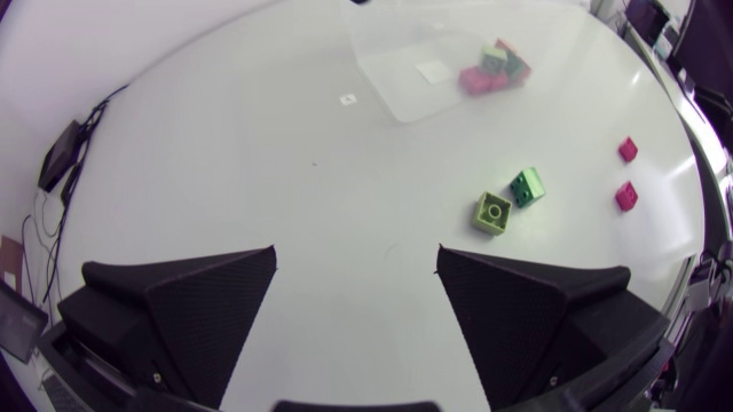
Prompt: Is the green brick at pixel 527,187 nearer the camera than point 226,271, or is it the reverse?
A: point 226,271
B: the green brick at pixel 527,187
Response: A

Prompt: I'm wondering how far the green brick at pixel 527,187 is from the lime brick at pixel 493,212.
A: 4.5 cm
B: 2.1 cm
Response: A

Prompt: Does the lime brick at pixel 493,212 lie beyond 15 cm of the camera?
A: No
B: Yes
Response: B

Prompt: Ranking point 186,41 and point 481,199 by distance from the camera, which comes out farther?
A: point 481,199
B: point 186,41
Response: B

